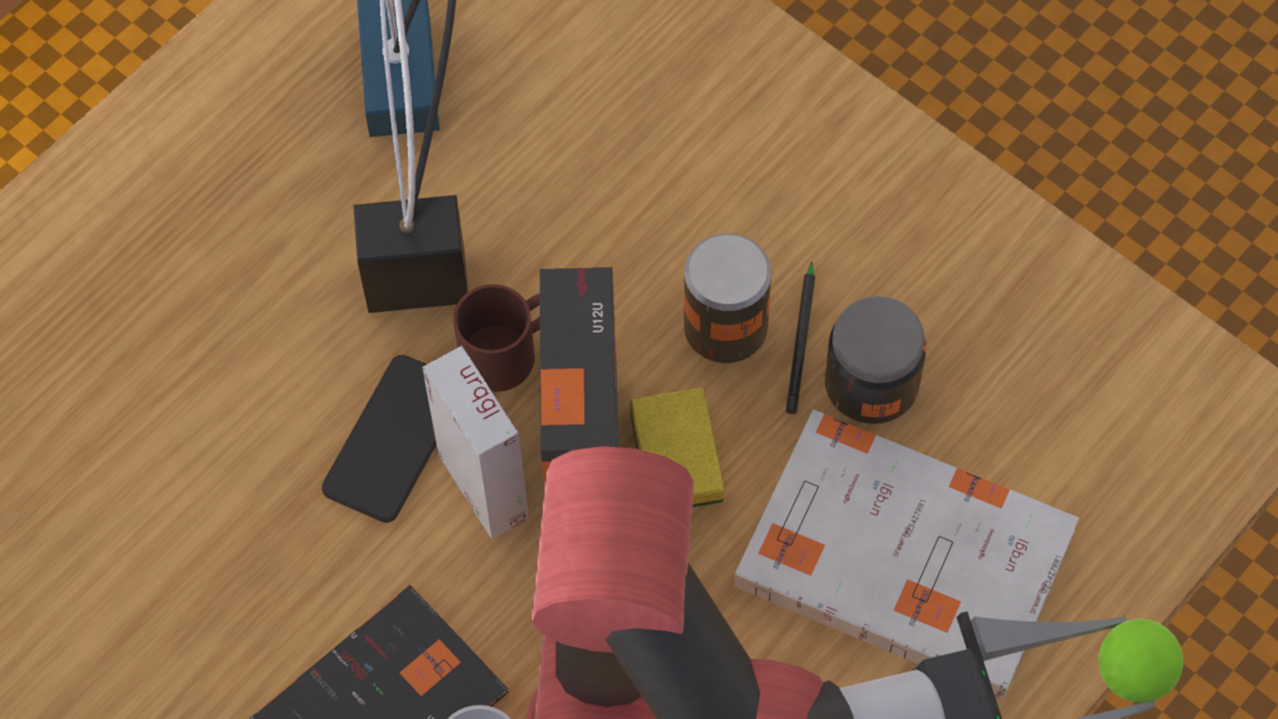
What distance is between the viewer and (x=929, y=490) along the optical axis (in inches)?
91.33

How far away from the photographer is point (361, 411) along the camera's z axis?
7.839 feet

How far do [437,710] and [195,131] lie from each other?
608mm

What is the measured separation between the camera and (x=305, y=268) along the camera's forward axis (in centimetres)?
245.1

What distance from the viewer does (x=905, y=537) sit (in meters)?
2.301

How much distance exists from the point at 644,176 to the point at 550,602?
0.737 m

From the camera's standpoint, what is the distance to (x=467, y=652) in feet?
7.481

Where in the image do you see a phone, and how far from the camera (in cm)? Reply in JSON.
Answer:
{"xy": [385, 445], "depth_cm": 236.6}

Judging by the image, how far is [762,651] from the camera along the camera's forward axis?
2.288m

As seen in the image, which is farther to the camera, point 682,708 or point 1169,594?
point 1169,594

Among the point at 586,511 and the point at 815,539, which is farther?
the point at 815,539

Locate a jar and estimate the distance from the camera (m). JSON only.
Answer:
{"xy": [874, 359], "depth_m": 2.301}

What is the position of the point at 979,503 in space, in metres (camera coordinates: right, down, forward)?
(0.287, 0.121, 2.314)

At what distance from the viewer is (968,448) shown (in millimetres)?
2368

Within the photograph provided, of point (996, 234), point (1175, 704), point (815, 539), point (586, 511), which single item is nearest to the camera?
point (586, 511)

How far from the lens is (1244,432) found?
2.371m

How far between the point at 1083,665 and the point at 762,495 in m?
0.305

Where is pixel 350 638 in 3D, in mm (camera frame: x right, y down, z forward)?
(-240, 232, 2287)

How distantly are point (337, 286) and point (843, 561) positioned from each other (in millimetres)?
519
